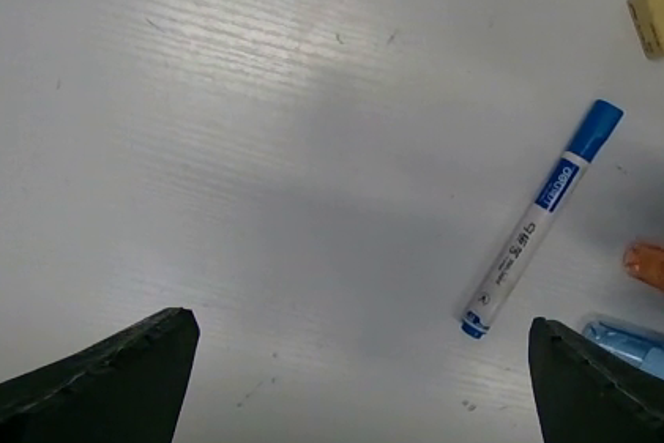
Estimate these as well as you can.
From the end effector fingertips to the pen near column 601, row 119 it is 22.3 cm.
